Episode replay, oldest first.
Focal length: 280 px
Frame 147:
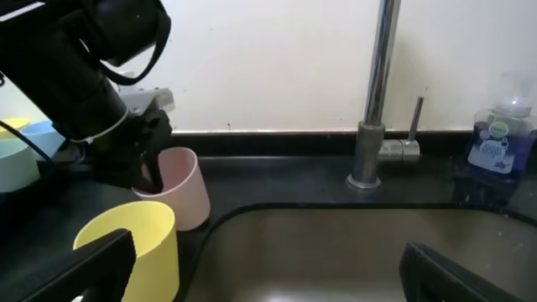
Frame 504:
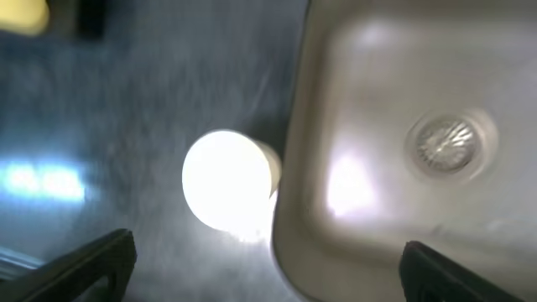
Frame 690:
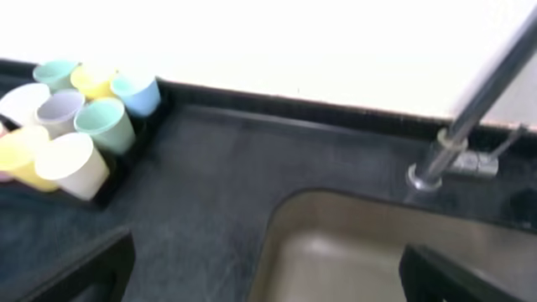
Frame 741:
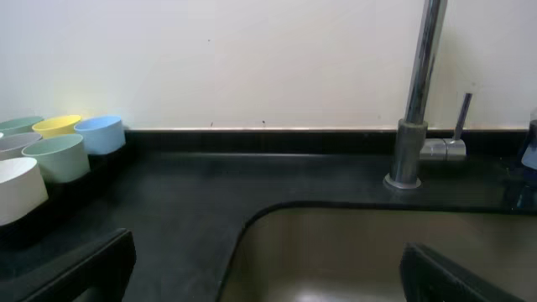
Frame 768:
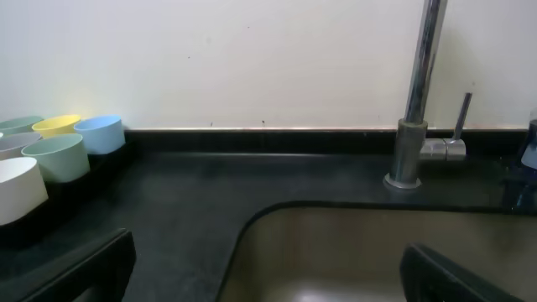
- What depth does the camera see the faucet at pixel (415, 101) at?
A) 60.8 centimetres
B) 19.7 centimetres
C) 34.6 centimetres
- C
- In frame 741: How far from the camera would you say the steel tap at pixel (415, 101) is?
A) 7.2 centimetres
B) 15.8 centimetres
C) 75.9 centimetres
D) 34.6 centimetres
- D
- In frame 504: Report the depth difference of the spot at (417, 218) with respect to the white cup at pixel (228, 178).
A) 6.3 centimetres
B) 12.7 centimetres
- A
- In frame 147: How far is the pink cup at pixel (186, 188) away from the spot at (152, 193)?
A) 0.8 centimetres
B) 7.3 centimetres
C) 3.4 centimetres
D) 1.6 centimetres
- C
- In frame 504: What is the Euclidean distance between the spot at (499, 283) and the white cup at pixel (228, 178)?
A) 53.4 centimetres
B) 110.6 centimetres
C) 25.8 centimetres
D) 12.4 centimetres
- C
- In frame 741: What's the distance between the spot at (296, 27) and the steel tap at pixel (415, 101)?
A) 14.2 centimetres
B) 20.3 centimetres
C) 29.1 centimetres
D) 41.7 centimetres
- B
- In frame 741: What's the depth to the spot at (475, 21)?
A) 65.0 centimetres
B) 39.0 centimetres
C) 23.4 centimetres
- B
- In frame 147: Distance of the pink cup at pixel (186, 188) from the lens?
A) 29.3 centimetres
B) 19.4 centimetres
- A
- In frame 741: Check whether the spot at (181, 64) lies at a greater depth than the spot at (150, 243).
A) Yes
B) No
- A
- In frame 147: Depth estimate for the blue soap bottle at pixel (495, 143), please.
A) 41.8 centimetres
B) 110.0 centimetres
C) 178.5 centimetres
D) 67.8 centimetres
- A
